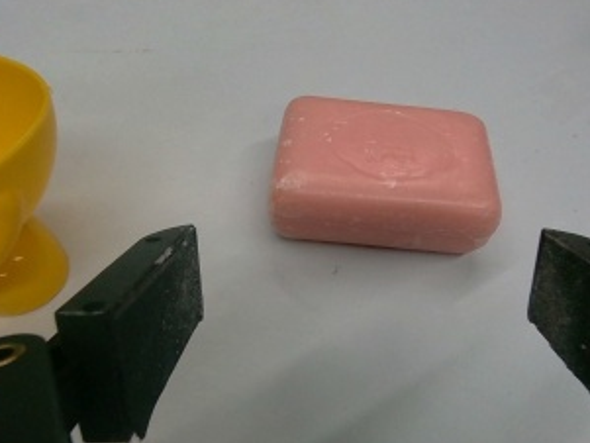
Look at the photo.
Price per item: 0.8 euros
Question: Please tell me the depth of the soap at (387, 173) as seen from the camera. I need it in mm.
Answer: Approximately 137 millimeters.

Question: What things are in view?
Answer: A pink bar of soap, part of a yellow cup-like object and two dark gripper fingers are in view, over a pale surface.

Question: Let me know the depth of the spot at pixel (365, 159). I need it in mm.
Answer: The spot at pixel (365, 159) sits about 140 millimeters away.

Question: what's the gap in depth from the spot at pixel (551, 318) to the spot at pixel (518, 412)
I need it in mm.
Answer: That's about 41 millimeters.

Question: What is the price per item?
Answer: The price is 0.8 euros per item.

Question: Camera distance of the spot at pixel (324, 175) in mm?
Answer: The depth is 136 millimeters.

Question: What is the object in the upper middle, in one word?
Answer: Soap

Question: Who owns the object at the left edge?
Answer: I can't tell who owns it from the photo.

